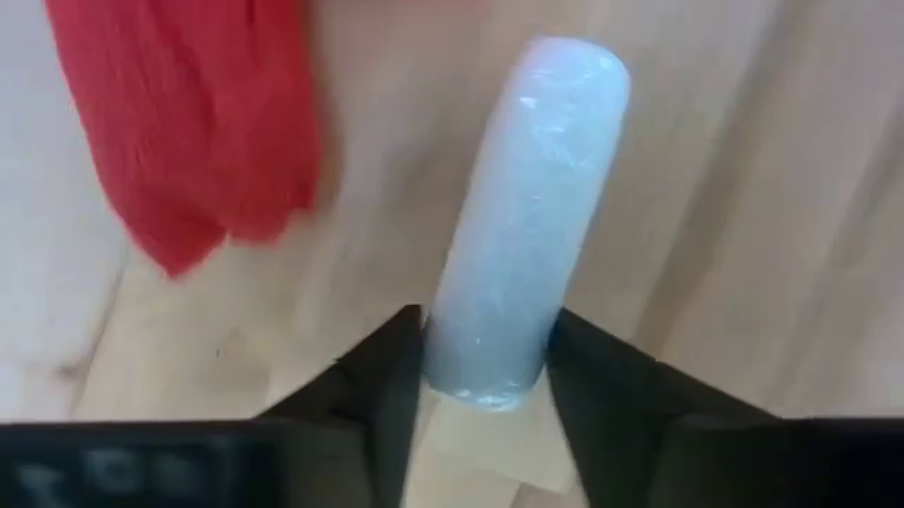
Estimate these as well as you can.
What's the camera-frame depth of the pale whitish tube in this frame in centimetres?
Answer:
8.8 centimeters
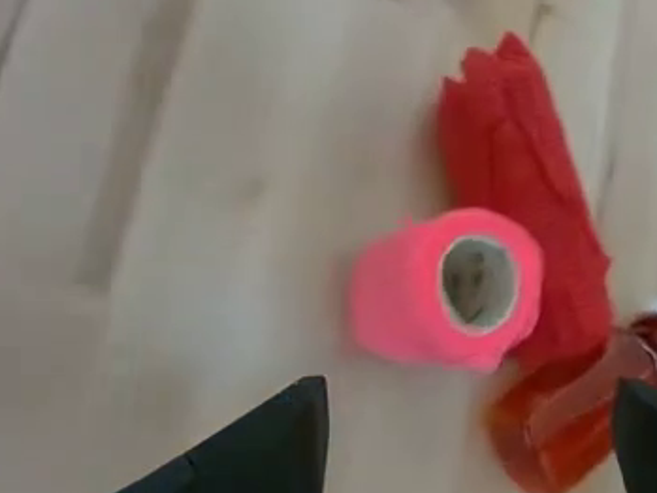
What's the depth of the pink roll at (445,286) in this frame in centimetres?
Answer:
18.7 centimeters
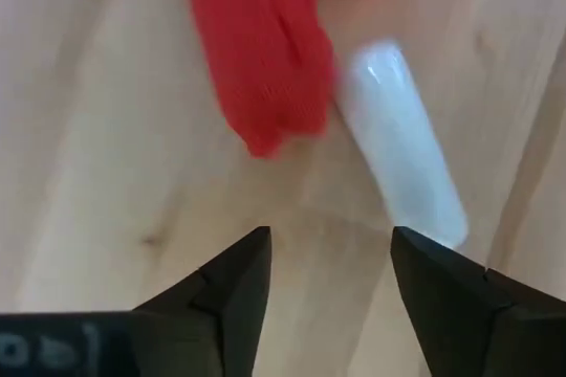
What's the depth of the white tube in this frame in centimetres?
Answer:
13.0 centimeters
